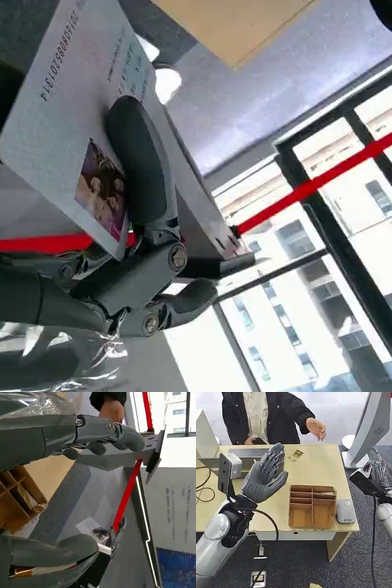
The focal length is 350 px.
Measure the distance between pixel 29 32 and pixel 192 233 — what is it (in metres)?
0.91

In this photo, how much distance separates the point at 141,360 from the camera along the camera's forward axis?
104.69 inches

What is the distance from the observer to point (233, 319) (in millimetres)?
3655

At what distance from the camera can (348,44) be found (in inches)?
94.70

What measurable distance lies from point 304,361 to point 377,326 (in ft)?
2.39

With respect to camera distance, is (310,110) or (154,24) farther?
(310,110)

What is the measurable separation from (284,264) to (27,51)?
2882 millimetres

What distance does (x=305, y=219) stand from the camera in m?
3.37

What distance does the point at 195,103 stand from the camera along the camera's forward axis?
2.17 metres

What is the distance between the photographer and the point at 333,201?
325.2cm

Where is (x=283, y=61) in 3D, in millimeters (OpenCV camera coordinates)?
(518, -816, 2221)

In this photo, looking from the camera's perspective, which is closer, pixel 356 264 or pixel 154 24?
pixel 154 24

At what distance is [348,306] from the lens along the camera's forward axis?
3.17 m

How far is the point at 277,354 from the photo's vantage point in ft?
11.24

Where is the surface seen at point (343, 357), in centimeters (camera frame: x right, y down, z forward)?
(124.6, 138.9, 316.3)

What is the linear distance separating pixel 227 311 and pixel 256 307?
313mm

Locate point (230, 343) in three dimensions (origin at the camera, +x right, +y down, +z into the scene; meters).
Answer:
(0.336, 1.481, 3.591)

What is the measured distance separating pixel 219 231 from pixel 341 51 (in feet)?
5.96

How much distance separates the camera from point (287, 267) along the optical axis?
342.9cm

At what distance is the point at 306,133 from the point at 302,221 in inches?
31.83

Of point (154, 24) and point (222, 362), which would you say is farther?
point (222, 362)
